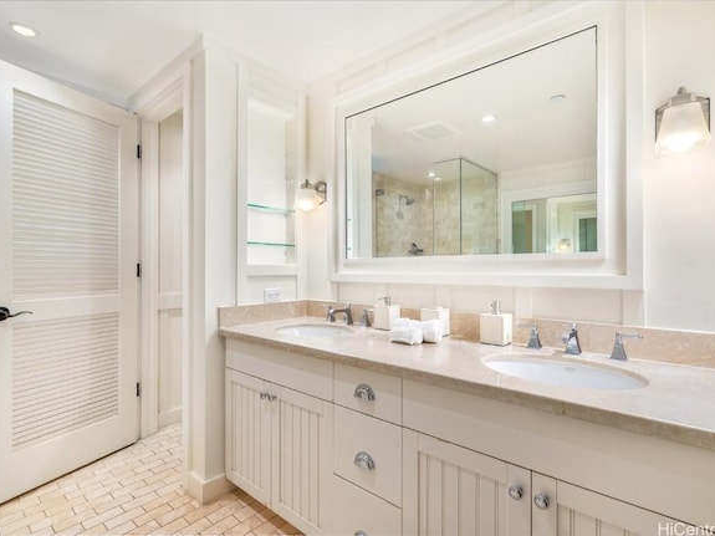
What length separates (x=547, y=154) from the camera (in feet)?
4.78

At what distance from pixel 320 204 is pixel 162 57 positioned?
3.70 feet

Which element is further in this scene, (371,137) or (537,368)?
(371,137)

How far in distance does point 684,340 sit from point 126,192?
284 cm

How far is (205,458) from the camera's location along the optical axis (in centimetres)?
180

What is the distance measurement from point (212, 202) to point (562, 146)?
1.59 metres

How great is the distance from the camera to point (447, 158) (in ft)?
5.83

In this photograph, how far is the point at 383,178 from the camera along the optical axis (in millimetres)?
2044

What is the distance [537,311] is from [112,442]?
2.52 meters

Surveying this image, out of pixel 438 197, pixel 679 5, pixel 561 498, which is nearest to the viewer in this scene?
pixel 561 498

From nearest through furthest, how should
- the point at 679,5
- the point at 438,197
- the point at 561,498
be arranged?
the point at 561,498 → the point at 679,5 → the point at 438,197

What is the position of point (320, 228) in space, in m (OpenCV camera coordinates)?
(-0.23, -0.24, 2.23)

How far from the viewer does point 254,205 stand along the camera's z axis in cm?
207

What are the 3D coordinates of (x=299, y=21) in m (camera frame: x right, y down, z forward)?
(-0.27, -1.13, 1.67)

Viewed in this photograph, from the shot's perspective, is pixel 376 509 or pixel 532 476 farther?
pixel 376 509

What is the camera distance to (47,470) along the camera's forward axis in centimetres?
196

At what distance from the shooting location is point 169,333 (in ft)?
8.58

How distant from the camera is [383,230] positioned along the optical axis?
79.5 inches

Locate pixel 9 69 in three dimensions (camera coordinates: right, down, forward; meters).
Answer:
(-1.73, -0.99, 1.83)

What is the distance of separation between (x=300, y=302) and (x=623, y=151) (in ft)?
5.63

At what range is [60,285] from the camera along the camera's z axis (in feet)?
6.64

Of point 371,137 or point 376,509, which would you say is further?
point 371,137

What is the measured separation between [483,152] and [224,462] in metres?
1.97
